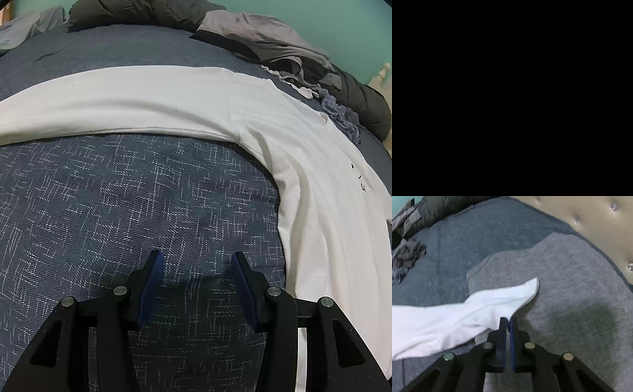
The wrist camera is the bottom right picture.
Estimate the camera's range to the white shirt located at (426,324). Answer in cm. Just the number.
22.7
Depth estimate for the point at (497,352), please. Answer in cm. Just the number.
7.7
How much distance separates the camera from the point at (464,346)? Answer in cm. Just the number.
19.7
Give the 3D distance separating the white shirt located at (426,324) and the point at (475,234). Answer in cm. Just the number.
32.7
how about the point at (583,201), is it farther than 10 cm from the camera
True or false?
true
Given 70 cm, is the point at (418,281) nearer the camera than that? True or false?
true
